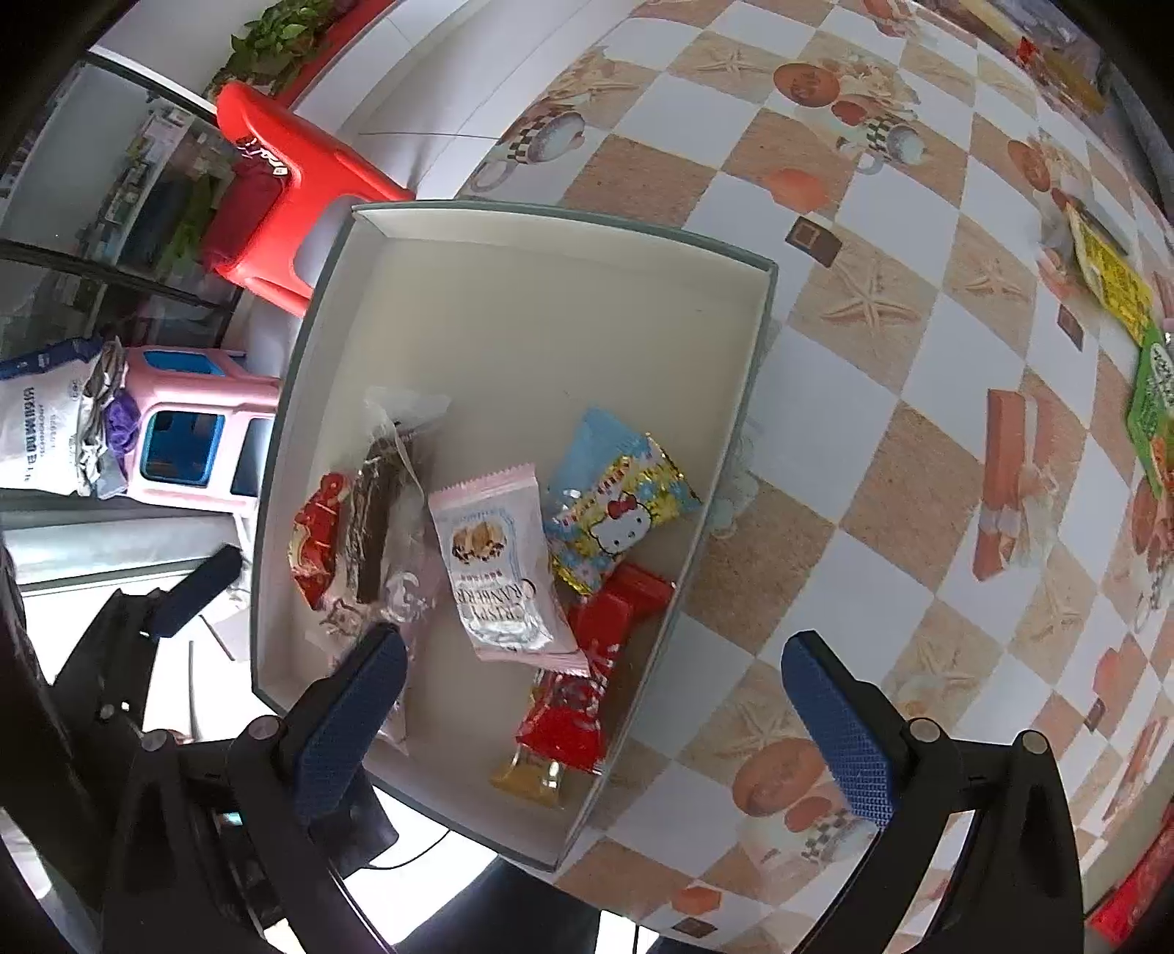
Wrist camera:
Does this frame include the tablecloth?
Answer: Yep.
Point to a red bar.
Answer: (x=588, y=683)
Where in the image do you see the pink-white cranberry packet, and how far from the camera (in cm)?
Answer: (x=492, y=558), 15.9 centimeters
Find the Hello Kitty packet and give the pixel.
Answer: (x=617, y=514)
